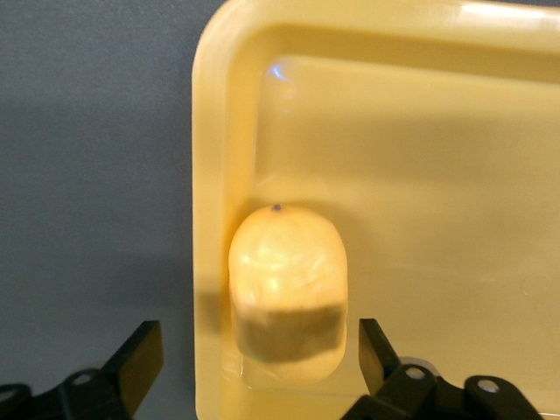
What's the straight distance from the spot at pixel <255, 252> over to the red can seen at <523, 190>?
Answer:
Not in frame
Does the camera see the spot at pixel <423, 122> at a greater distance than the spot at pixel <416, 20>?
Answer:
Yes
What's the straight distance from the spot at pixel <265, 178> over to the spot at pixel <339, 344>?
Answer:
9.2 centimeters
